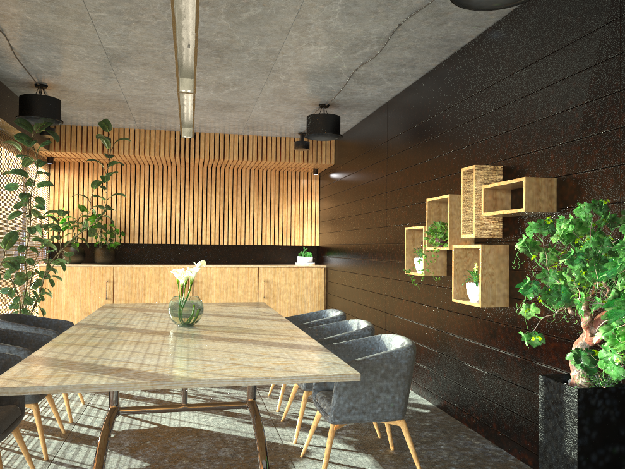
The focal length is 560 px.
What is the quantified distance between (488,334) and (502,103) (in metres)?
1.91

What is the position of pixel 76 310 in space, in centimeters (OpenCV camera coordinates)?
(-394, 127, 935)

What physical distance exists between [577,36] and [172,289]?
766 cm

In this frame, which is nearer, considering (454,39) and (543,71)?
(543,71)

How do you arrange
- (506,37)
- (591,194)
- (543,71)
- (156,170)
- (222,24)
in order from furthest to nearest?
1. (156,170)
2. (222,24)
3. (506,37)
4. (543,71)
5. (591,194)

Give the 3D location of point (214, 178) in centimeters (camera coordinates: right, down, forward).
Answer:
(-183, -105, 1049)

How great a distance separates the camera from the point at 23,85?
6.73 meters

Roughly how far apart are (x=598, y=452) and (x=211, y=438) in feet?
9.72

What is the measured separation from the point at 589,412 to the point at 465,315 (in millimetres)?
2240

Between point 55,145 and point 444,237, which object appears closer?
point 444,237

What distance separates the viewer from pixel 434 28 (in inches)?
191

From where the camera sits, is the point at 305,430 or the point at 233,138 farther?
the point at 233,138

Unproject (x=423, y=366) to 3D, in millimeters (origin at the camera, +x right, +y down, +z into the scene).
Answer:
(1193, 1416, 5978)

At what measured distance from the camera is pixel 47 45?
5.37 metres

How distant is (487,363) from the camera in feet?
15.4

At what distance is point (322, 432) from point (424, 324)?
5.76 feet

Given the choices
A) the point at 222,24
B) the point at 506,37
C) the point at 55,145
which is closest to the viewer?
the point at 506,37

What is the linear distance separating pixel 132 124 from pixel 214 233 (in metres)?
2.69

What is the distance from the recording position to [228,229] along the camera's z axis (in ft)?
35.2

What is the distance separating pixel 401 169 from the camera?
672 centimetres

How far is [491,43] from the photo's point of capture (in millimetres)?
4736

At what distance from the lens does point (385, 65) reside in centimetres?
582

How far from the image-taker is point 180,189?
34.6ft
